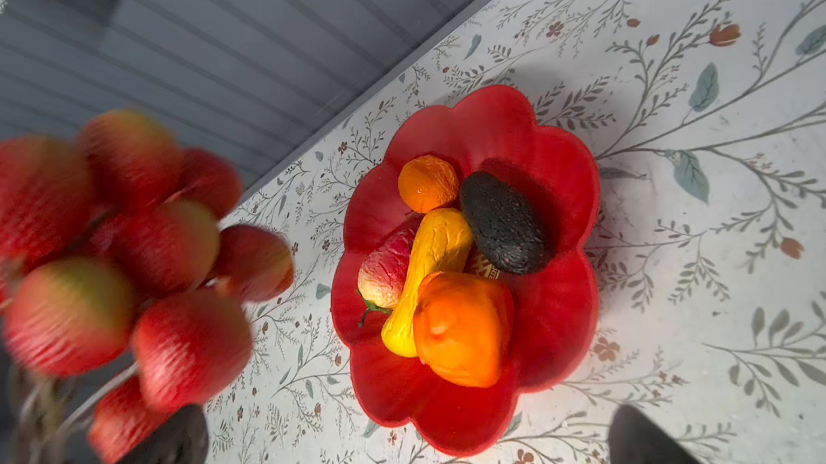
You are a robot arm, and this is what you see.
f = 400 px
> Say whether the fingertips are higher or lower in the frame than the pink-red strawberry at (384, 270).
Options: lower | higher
lower
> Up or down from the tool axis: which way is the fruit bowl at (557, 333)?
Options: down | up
down
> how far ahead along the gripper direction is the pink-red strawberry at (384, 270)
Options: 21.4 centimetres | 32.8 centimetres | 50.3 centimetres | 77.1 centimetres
21.4 centimetres
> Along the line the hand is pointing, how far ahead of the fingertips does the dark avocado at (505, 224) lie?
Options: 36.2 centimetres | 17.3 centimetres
17.3 centimetres
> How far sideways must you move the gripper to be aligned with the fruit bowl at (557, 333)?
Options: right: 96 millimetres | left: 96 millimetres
right: 96 millimetres
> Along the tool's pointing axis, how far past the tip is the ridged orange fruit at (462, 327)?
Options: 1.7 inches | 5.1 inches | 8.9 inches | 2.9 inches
5.1 inches
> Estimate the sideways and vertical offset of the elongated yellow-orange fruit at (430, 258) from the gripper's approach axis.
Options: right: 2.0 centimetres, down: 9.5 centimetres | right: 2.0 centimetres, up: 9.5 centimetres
right: 2.0 centimetres, down: 9.5 centimetres
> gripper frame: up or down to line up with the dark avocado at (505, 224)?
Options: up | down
down
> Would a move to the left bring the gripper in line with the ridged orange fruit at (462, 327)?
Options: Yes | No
No
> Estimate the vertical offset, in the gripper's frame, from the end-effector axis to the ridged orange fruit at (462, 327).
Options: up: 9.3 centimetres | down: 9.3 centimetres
down: 9.3 centimetres
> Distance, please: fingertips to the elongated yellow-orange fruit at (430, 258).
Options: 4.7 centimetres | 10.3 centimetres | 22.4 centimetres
22.4 centimetres
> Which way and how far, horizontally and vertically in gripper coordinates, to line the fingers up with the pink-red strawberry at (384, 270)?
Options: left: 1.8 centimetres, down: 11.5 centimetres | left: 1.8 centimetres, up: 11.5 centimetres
left: 1.8 centimetres, down: 11.5 centimetres
